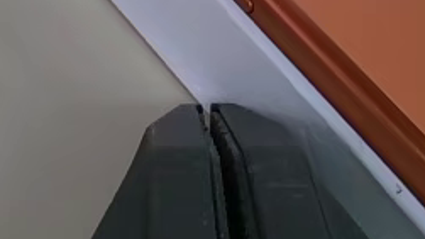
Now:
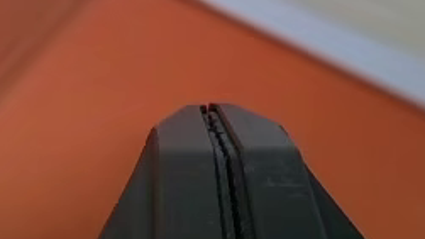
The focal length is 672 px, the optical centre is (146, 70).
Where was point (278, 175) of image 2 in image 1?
on the gripper
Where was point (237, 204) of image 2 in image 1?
on the gripper
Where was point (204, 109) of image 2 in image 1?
on the gripper
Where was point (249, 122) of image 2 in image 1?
on the gripper
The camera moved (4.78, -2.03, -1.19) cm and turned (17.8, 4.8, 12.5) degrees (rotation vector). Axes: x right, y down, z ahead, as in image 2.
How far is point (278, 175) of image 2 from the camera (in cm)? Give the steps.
Match in image 1: it moves with the camera, so can't triangulate
Depth by eye ≈ 7.3 cm
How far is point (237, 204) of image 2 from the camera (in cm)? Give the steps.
Match in image 1: it moves with the camera, so can't triangulate
Depth by eye ≈ 7.0 cm
